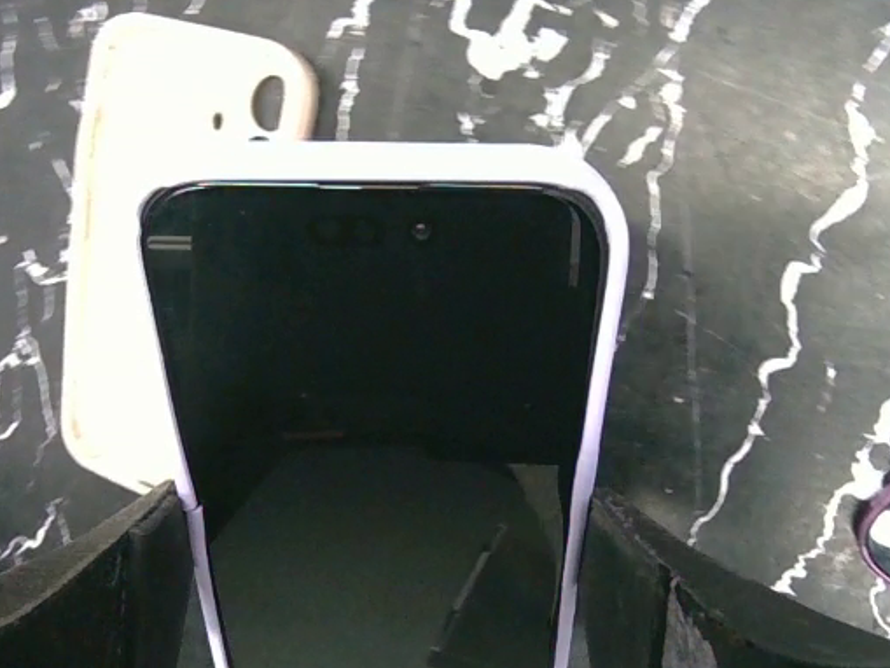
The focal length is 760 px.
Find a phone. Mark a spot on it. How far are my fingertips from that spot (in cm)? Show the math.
Where the fingertips would meet: at (391, 501), depth ≈ 14.9 cm
Phone: at (385, 280), depth ≈ 11.3 cm
Forward = object depth − fingertip depth = 11.3 − 14.9 = -3.6 cm
Right of the fingertips ≈ 0.1 cm
Down from the fingertips ≈ -3.7 cm
Distance = √(forward² + right² + down²) = √((-3.6)² + 0.1² + (-3.7)²) = 5.2 cm
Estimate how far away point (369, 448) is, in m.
0.129
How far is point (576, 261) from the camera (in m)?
0.109
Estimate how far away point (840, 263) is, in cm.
18.0
